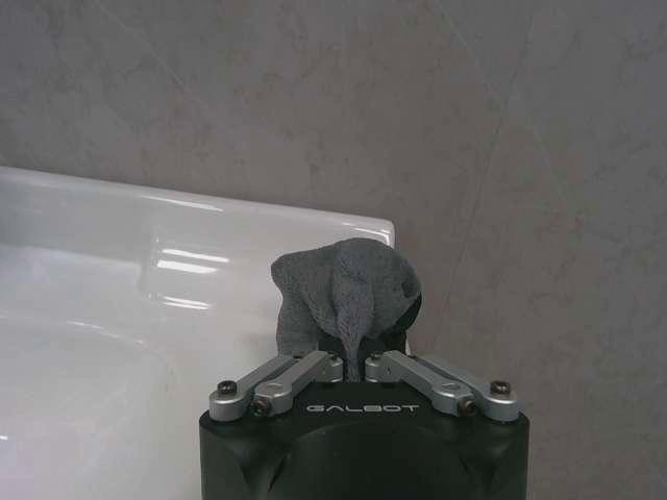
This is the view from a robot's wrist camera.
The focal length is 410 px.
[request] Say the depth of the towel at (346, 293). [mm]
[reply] 188
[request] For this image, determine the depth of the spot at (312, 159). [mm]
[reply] 368
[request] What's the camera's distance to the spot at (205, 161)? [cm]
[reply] 37
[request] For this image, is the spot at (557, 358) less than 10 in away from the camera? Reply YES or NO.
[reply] NO
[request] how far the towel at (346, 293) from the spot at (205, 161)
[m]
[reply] 0.24
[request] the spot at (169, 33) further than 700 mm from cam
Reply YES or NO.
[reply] NO
